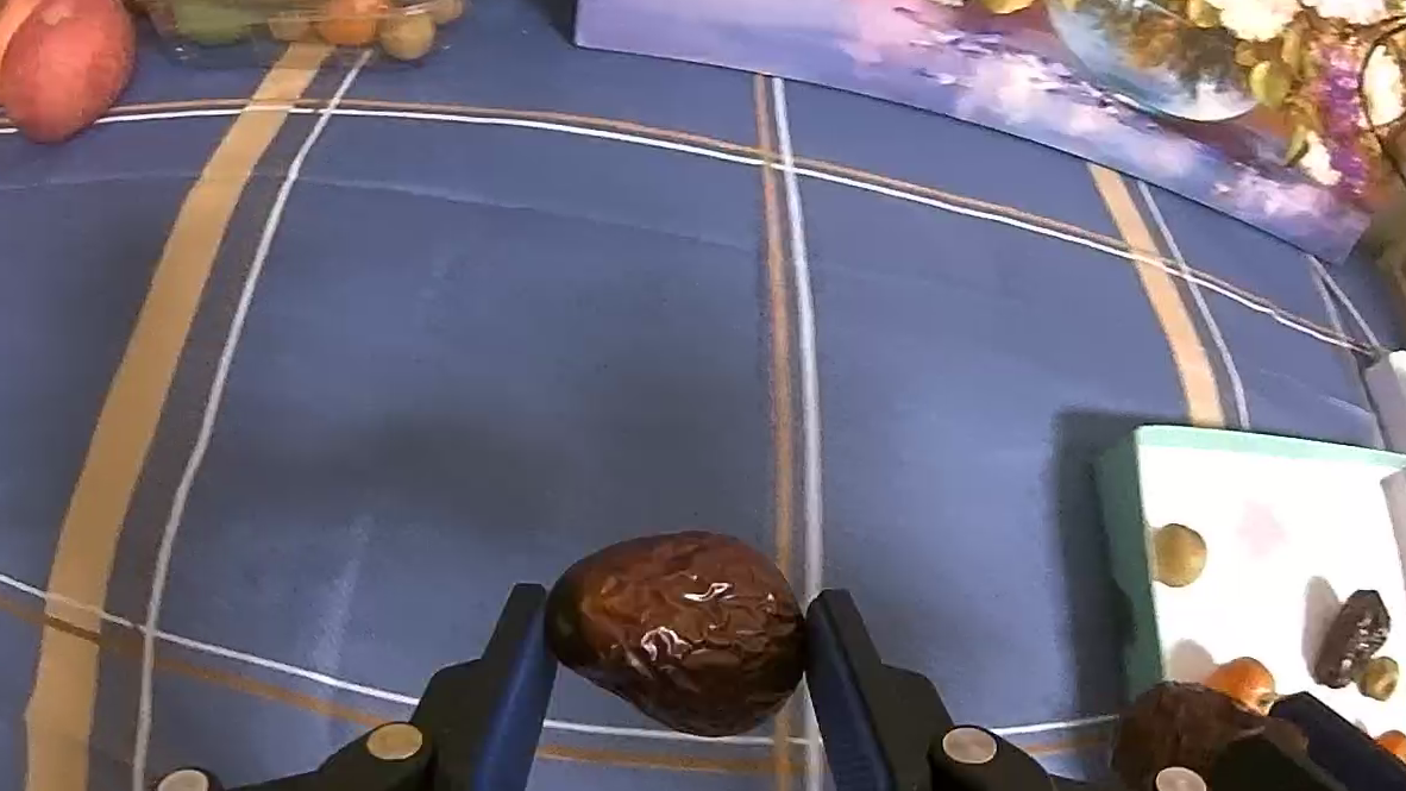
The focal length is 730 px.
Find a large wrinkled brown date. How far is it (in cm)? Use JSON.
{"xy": [683, 623], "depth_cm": 10.2}
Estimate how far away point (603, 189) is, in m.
0.274
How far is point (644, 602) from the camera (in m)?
0.103
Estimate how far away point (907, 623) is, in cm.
21.6
